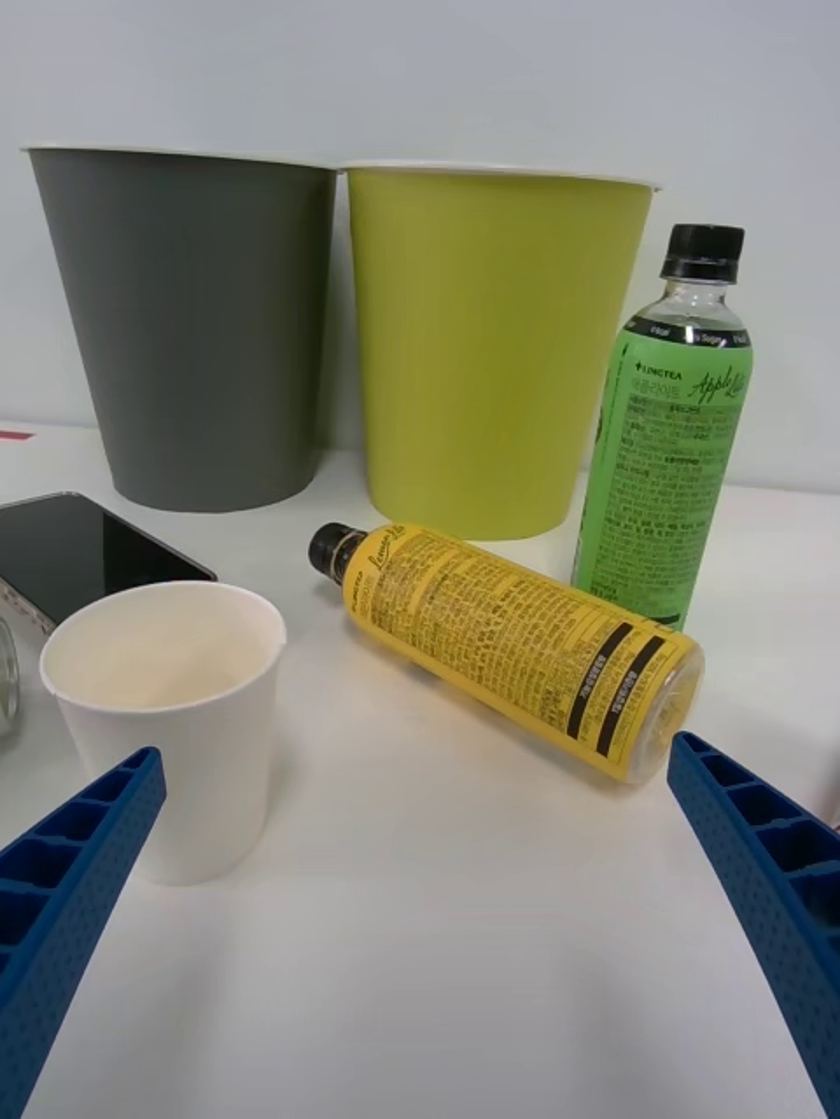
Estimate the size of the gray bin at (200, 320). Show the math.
Physical size: about 22.7 cm
Opposite edges: (158, 505), (182, 154)
Apparent size = sqrt((182 - 158)^2 + (505 - 154)^2) = 352 px
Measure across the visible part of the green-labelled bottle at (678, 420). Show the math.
Physical size: about 6.1 cm
Opposite edges: (602, 401), (734, 435)
Apparent size = sqrt((734 - 602)^2 + (435 - 401)^2) = 136 px
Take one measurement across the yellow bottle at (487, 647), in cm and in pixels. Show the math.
Physical size: about 6.0 cm
Opposite edges: (465, 691), (529, 570)
Apparent size = sqrt((529 - 465)^2 + (691 - 570)^2) = 137 px
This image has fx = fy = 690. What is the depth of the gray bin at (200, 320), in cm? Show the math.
Depth = focal length * physical size / apparent size = 690 * 22.7 / 352 = 44.5 cm
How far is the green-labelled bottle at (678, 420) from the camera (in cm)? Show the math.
Depth = focal length * physical size / apparent size = 690 * 6.1 / 136 = 30.9 cm
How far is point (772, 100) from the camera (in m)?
0.478
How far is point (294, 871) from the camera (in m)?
0.235
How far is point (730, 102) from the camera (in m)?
0.481
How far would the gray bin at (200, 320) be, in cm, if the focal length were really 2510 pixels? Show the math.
Depth = focal length * physical size / apparent size = 2510 * 22.7 / 352 = 161.9 cm
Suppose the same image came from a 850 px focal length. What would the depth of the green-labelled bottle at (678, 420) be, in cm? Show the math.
Depth = focal length * physical size / apparent size = 850 * 6.1 / 136 = 38.1 cm
